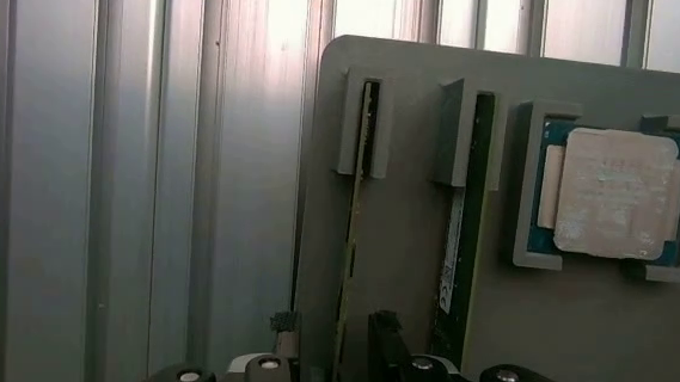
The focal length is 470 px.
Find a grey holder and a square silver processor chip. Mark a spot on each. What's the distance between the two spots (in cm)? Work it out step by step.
Grey holder: at (405, 199), depth ≈ 17.2 cm
Square silver processor chip: at (619, 191), depth ≈ 15.9 cm
Difference across the image ≈ 7.1 cm
Depth difference = 17.2 - 15.9 = 1.3 cm
Total distance = sqrt(difference across the image^2 + depth difference^2) = sqrt(7.1^2 + 1.3^2) = 7.2 cm
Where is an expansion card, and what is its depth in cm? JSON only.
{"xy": [465, 222], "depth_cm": 15.5}
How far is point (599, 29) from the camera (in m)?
0.176
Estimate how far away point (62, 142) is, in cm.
17.8
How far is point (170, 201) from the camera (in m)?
0.179
